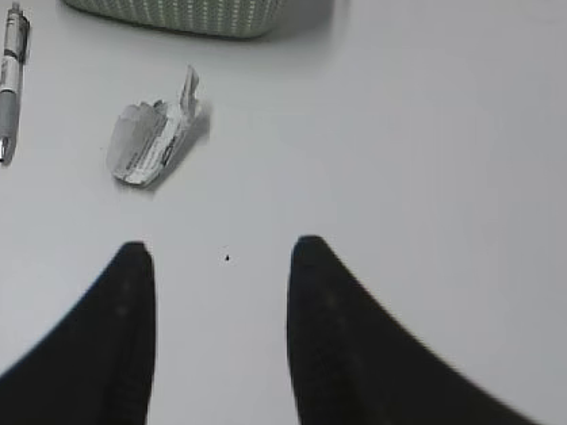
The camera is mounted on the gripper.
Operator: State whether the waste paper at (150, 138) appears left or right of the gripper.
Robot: left
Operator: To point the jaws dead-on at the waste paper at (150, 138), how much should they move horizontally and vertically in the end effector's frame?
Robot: left by 4.1 cm, then down by 8.6 cm
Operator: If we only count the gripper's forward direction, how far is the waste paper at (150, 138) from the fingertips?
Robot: 27.5 cm
